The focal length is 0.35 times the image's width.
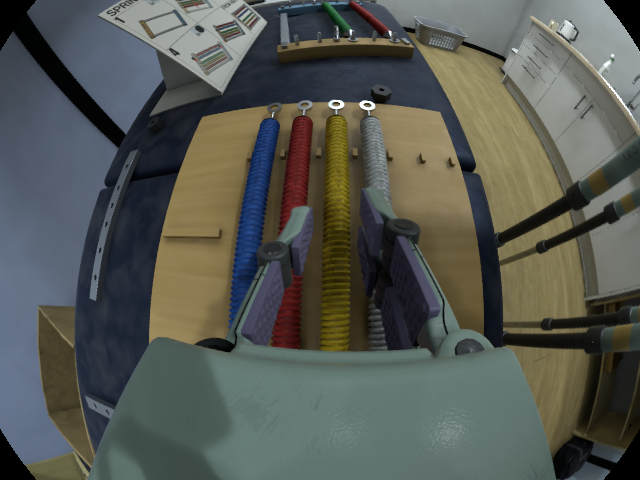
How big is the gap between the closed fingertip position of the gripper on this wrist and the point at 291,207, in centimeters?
8.5

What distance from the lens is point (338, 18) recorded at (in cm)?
34.2

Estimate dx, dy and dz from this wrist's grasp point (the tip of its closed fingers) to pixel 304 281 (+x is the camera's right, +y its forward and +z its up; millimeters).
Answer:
(-24, 79, -43)

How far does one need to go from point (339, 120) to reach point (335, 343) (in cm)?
23.4

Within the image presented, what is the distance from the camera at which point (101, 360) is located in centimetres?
19.0

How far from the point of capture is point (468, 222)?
0.22m

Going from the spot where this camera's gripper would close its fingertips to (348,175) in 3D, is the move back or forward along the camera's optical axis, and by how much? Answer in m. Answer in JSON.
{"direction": "forward", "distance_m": 0.093}

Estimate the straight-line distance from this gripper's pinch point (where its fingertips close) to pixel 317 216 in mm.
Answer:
100

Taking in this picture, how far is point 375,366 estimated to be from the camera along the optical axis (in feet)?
0.12

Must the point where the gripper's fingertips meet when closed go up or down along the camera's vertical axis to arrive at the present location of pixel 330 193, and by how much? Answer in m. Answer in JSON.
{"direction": "up", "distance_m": 0.040}

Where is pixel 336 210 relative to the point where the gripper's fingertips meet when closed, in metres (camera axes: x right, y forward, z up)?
(0.006, 0.073, 0.023)

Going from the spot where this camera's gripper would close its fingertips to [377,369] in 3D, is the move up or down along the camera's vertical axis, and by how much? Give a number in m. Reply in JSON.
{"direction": "down", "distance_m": 0.027}

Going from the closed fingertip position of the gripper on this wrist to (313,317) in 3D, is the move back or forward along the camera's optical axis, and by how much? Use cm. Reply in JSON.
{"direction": "forward", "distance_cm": 6.8}

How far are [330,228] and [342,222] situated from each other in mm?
12

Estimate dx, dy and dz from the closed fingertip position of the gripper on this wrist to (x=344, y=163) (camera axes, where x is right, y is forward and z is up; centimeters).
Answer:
(1.6, 8.9, 7.4)

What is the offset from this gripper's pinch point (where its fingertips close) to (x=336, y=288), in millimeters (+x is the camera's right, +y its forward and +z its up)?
(4, 52, -44)

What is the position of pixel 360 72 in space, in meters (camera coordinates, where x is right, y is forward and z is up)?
(0.072, 0.317, 0.299)

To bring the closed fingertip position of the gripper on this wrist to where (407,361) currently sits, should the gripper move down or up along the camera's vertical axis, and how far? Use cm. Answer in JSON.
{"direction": "down", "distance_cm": 2.9}

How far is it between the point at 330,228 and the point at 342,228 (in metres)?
0.01

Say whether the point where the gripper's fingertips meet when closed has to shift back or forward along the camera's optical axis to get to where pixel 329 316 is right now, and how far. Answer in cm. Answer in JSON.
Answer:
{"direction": "forward", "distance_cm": 4.5}
